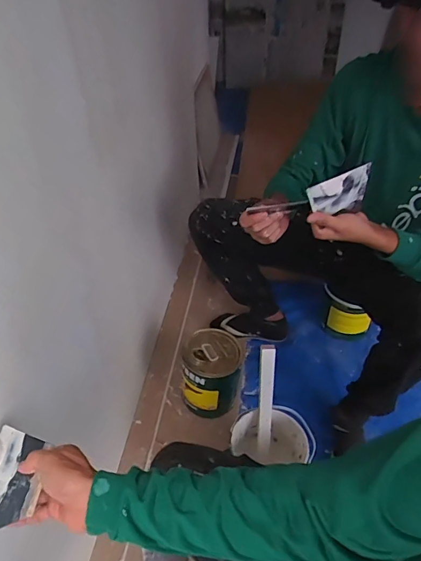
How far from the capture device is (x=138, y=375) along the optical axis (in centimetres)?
106.6

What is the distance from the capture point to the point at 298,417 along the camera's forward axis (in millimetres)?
977

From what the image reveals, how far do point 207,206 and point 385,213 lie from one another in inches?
18.47

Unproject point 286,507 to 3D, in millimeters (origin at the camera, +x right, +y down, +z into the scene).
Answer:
(72, 214, 386)

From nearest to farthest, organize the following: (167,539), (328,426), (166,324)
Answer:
(167,539) → (328,426) → (166,324)

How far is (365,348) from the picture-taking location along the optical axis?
1394mm

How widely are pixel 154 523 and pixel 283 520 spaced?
12.7 cm

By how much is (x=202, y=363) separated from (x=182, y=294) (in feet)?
1.63

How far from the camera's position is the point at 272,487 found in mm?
399

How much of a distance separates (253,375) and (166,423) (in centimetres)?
33.4

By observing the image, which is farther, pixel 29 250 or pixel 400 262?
pixel 400 262

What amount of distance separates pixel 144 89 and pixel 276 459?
1.09 m

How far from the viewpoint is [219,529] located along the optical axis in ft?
1.28

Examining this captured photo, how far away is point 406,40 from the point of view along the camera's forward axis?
30.57 inches

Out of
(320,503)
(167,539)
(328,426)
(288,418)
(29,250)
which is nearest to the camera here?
(320,503)

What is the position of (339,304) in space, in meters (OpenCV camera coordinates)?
(0.395, 0.075, 1.303)

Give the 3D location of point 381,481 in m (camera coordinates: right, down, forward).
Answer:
(0.133, 0.157, 0.323)

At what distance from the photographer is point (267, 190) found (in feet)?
3.68

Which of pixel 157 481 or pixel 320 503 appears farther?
pixel 157 481

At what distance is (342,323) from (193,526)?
3.543ft

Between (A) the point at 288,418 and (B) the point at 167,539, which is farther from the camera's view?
(A) the point at 288,418

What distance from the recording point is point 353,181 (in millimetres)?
728

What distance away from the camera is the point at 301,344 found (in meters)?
1.41
